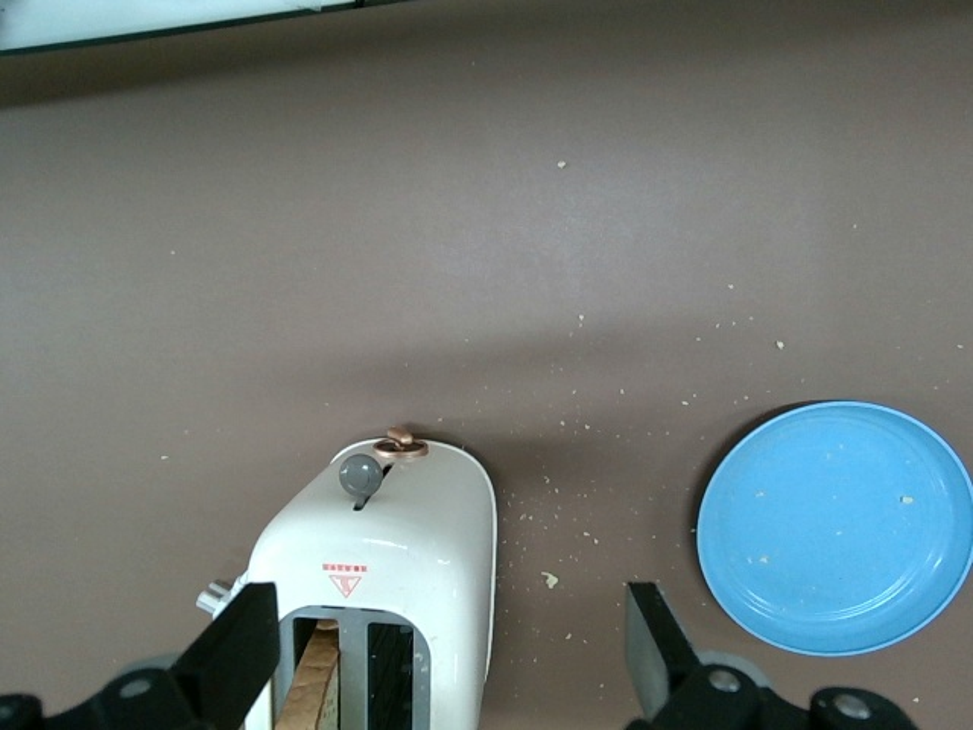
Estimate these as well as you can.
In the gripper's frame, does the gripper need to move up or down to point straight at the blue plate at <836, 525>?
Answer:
You'd move down.
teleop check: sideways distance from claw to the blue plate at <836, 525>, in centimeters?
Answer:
Something like 27.5 cm right.
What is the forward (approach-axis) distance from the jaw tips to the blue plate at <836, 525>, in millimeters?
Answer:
278 mm ahead.
